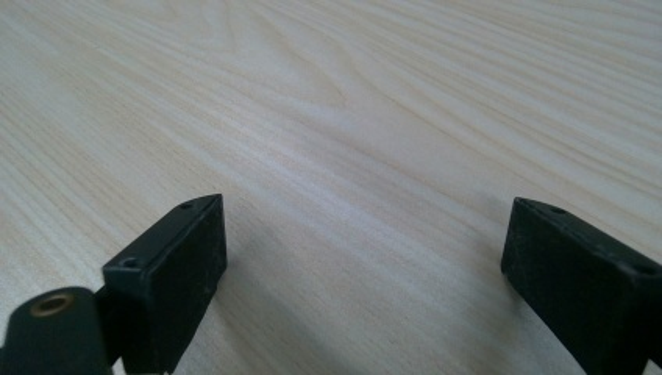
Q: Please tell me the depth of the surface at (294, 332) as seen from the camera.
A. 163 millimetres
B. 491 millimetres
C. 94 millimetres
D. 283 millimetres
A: C
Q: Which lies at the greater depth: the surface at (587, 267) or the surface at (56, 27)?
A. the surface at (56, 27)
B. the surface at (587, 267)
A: A
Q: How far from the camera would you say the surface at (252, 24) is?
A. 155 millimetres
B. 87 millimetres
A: A
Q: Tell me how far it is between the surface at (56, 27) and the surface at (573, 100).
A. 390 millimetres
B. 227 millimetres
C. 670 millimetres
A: B
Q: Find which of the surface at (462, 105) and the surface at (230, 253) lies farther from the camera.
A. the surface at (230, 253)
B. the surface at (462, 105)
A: B
